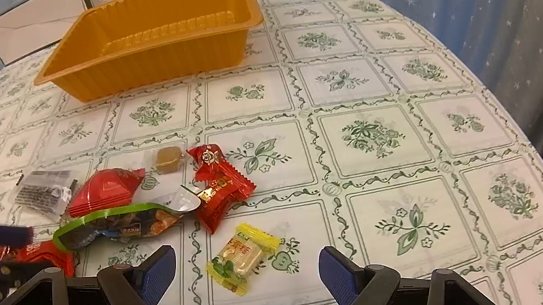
Which way, left or right, should the robot turn its wrist to bring the flat white box near (34,26) to the middle of the picture? Return JSON. -> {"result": "left"}
Would the flat white box near (34,26) appear on the right or left if this photo were shown mirrored? Return JSON. -> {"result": "right"}
If the camera had to face away from the small brown candy near (169,158), which way would it rotate, left or right? Return JSON. -> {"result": "right"}
